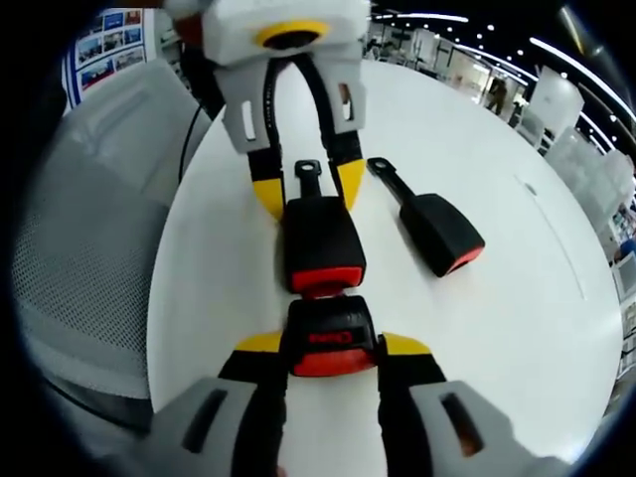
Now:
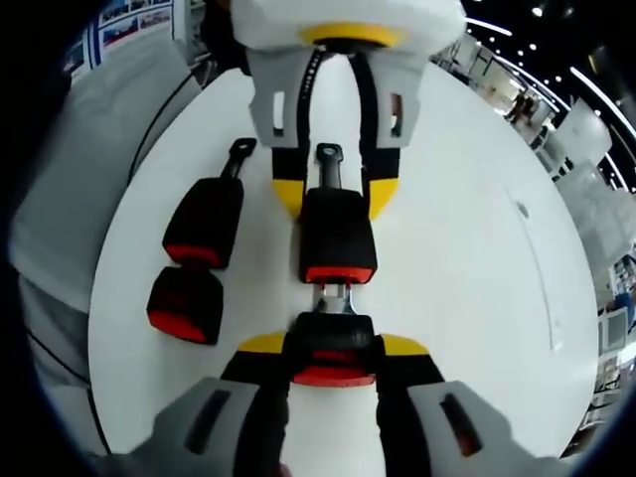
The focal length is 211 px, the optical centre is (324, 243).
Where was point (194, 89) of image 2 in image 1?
[205, 121]
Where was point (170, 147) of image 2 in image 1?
[210, 174]
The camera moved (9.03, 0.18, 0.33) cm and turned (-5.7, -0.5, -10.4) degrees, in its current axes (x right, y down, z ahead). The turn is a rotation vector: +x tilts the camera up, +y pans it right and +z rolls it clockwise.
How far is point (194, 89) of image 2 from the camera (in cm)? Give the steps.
In image 1: (205, 121)
Lens distortion: too large to triangulate
Estimated depth ≈ 28.4 cm
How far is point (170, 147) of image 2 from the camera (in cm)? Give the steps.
In image 1: (210, 174)
Lens distortion: too large to triangulate
Estimated depth ≈ 20.3 cm
